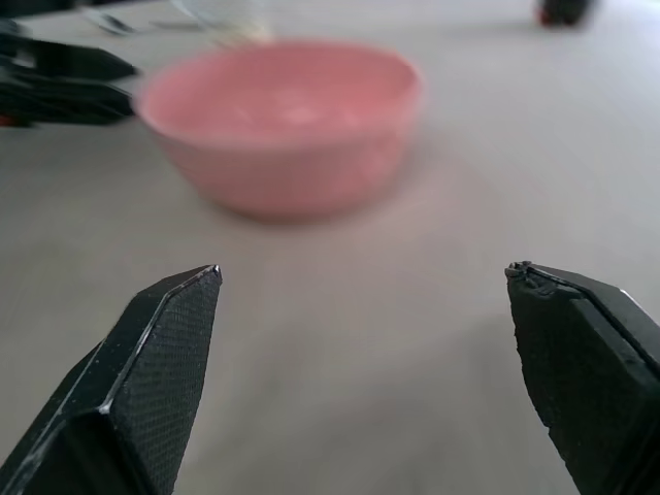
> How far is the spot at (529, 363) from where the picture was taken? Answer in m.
0.087 m from the camera.
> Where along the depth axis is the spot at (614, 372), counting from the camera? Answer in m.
Close to 0.062 m.
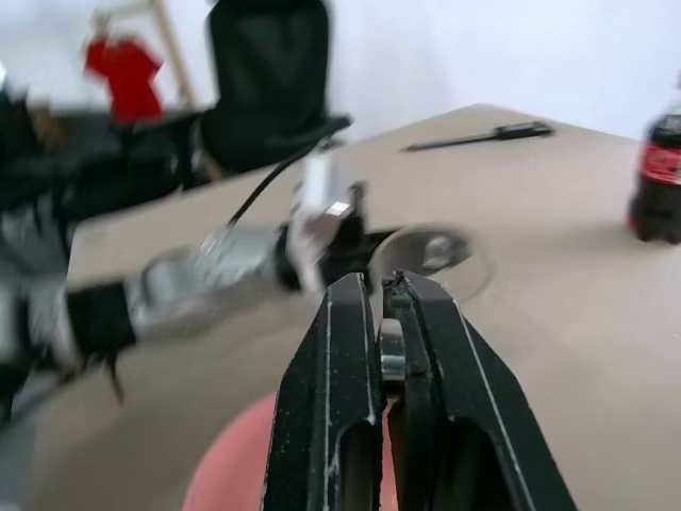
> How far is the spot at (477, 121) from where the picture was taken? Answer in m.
0.750 m from the camera.
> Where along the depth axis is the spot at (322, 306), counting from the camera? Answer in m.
Close to 0.077 m.
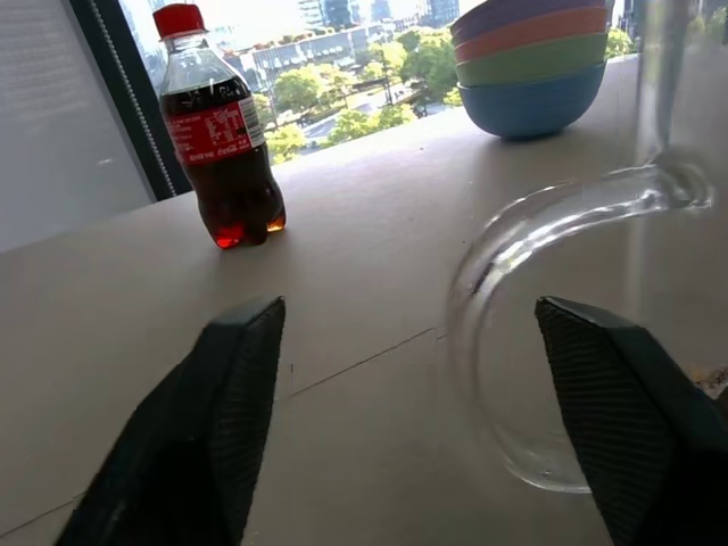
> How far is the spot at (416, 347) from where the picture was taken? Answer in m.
0.170 m from the camera.
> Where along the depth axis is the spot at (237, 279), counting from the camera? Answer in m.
Close to 0.290 m.
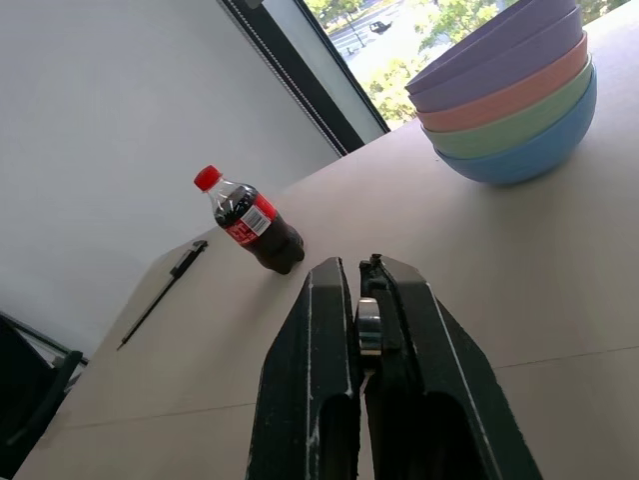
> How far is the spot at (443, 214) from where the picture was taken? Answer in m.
0.365 m from the camera.
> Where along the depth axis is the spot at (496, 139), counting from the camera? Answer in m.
Close to 0.289 m.
